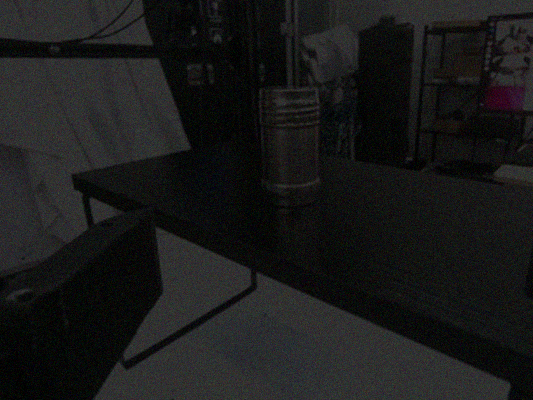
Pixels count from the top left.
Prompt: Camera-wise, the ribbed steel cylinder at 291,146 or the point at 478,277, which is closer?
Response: point at 478,277

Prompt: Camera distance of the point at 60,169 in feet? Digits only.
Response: 6

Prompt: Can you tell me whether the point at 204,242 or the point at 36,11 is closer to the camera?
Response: point at 204,242

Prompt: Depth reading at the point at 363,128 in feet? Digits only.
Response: 8

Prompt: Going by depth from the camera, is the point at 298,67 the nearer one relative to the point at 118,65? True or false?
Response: false

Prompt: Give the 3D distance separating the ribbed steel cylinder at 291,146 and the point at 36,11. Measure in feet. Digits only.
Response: 6

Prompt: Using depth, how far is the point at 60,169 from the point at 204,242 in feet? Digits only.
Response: 6

